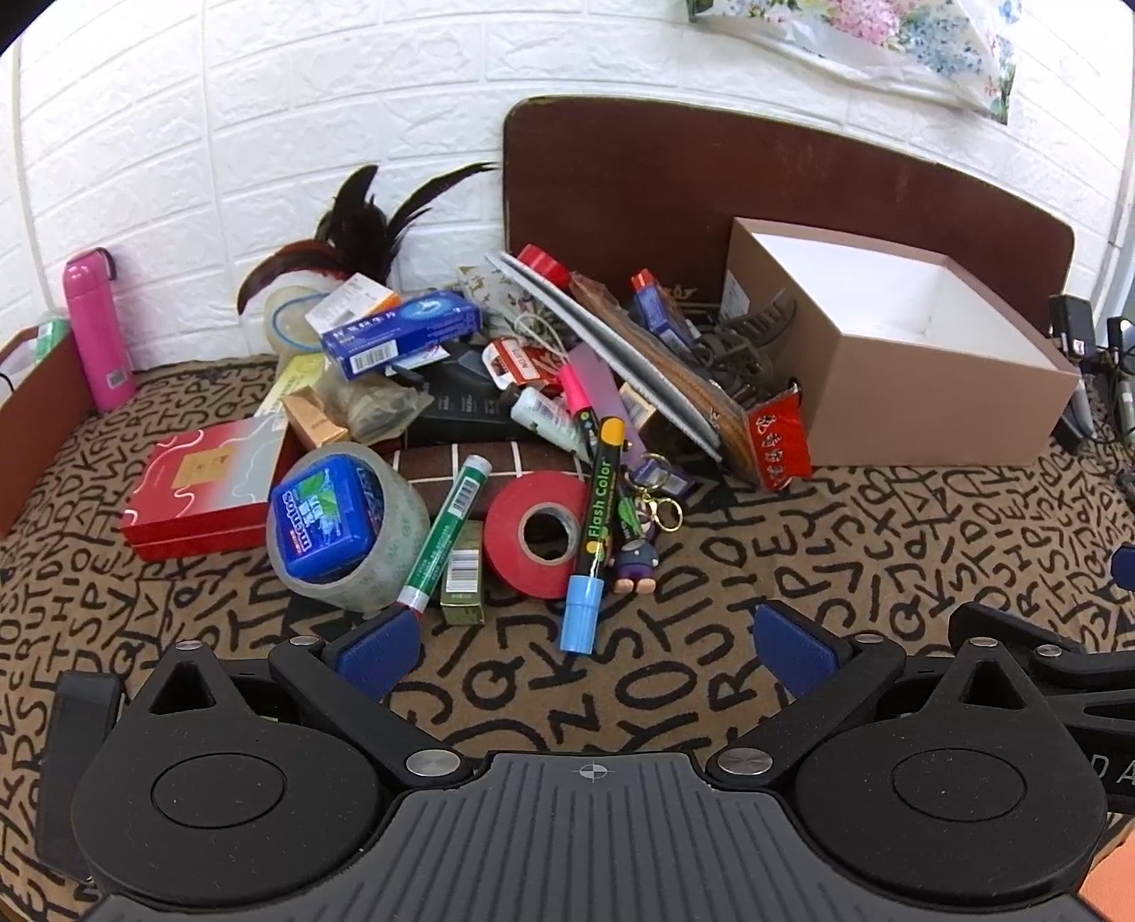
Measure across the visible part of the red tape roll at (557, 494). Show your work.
Actual span ≈ 7.1 cm
Opposite edges: (520, 591), (543, 471)
Span in pixels = √((543 − 520)² + (591 − 471)²) = 122 px
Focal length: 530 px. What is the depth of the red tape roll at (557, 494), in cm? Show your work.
Depth = focal length × actual span / span in pixels = 530 × 7.1 / 122 = 30.8 cm
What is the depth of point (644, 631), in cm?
28.9
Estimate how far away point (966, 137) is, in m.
0.45
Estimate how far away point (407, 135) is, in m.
0.42
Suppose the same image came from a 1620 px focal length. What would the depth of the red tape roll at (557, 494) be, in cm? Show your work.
Depth = focal length × actual span / span in pixels = 1620 × 7.1 / 122 = 94.3 cm
